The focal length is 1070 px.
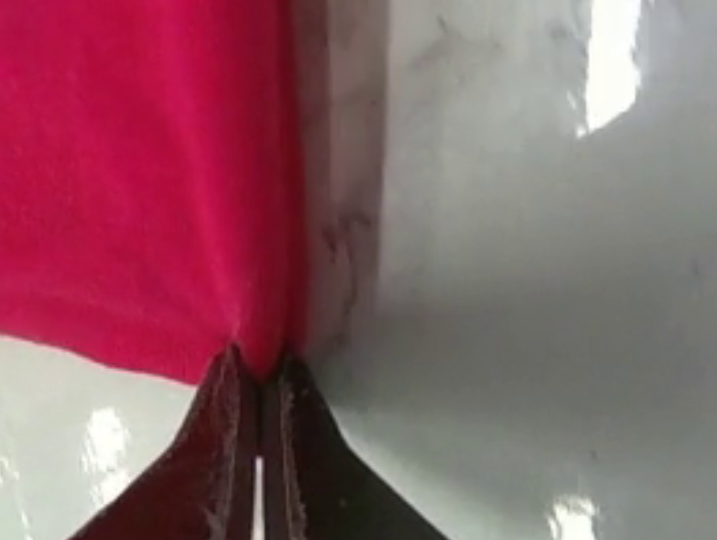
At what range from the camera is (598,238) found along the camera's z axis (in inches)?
4.60

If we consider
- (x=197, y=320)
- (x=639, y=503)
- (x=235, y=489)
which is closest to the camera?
(x=235, y=489)

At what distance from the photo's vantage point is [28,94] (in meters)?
0.154

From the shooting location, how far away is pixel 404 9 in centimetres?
11.9

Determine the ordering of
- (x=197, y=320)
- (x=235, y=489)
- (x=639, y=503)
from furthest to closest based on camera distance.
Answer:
(x=197, y=320), (x=639, y=503), (x=235, y=489)

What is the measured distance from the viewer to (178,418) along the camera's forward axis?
0.173 m

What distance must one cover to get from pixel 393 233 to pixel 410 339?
15 mm

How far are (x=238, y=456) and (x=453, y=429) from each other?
0.041 metres

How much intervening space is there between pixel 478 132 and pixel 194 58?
0.036 metres

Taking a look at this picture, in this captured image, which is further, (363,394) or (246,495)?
(363,394)

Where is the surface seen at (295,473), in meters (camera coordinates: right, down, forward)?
(-0.006, 0.019, 0.101)

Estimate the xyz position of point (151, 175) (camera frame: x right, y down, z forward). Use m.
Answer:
(-0.029, -0.013, 0.146)

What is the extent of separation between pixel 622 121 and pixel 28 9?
85mm

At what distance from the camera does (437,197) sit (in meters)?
0.126

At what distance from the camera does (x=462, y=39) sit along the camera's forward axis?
4.57 inches

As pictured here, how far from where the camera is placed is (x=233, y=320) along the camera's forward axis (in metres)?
0.144

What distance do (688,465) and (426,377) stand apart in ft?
0.110

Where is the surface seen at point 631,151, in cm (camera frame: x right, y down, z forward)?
(2.8, -1.2, 11.1)

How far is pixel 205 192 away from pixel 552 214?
1.76 inches

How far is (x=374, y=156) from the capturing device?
0.129m

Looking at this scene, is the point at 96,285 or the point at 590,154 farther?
the point at 96,285

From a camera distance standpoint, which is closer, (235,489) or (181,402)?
(235,489)

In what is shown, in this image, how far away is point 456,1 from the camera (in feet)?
0.376
